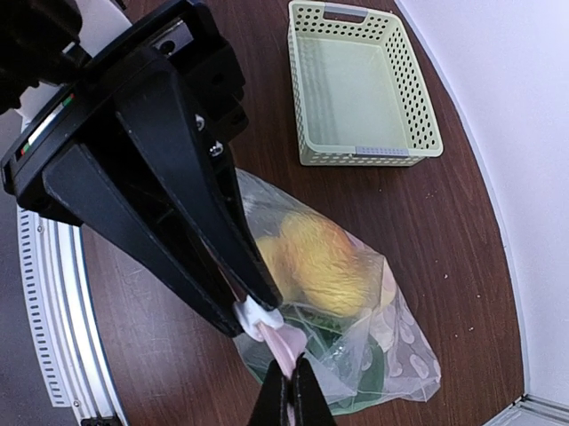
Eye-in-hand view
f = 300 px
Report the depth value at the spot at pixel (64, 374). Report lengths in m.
0.319 meters
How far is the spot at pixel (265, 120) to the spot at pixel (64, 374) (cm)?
50.8 centimeters
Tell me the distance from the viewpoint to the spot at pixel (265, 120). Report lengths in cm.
45.4 centimeters
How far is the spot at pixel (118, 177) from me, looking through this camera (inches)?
3.2 inches
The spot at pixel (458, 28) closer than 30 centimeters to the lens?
nope
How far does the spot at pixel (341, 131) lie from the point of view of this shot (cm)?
46.7 centimeters
